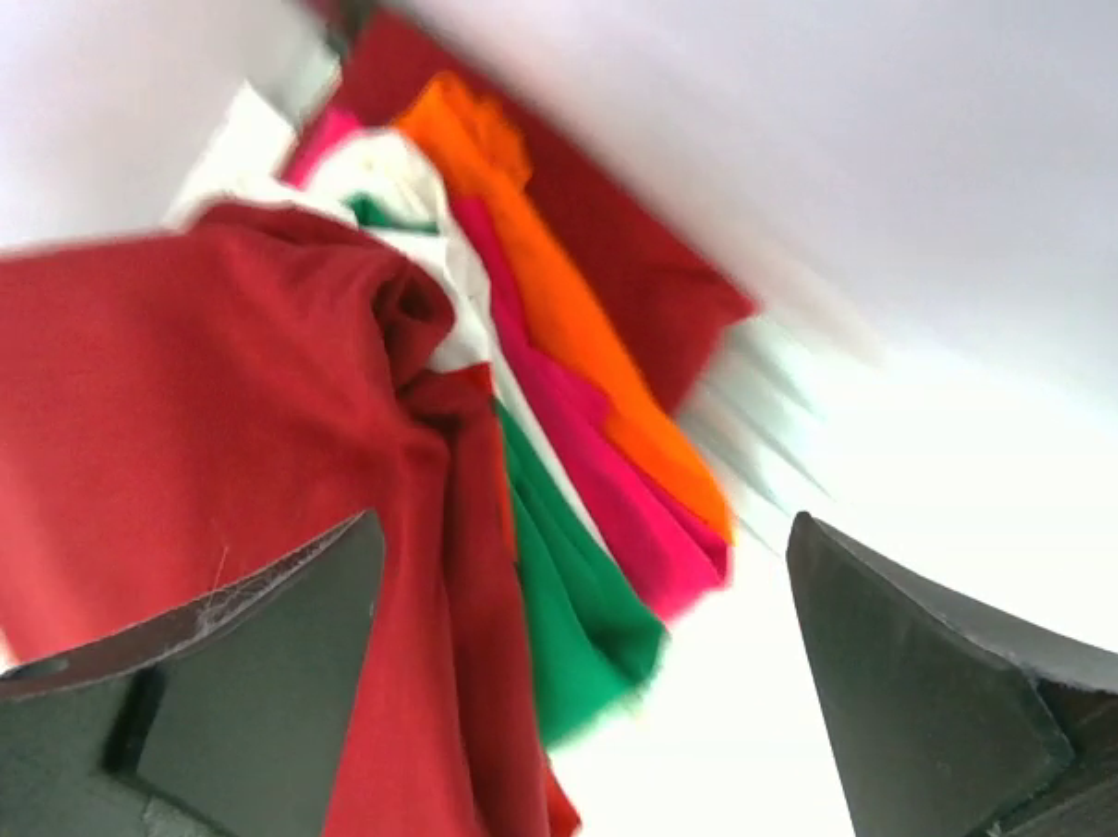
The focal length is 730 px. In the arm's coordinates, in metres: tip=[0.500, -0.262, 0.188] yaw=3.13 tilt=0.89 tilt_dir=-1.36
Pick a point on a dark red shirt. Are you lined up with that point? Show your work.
Dark red shirt: at (204, 407)
Spot straight below the gripper: (659, 505)
Gap right in the image ≈ -0.125 m
Gap up in the image ≈ 0.033 m
Image right, in the arm's axes = (cos(yaw), sin(yaw)) = (cos(3.13), sin(3.13)) = (-1.000, 0.012)
Image up, in the arm's axes = (-sin(yaw), cos(yaw)) = (-0.012, -1.000)
Move = gap right × image right + gap up × image up = -0.125 × (-1.000, 0.012) + 0.033 × (-0.012, -1.000) = (0.125, -0.035) m
Target = tip + move = (0.500, -0.262) + (0.125, -0.035) = (0.625, -0.297) m
Length of the move = √(0.125² + (-0.035)²) = 0.130 m
Lined up (within 0.02 m)? 0.130 ≥ 0.02, so no
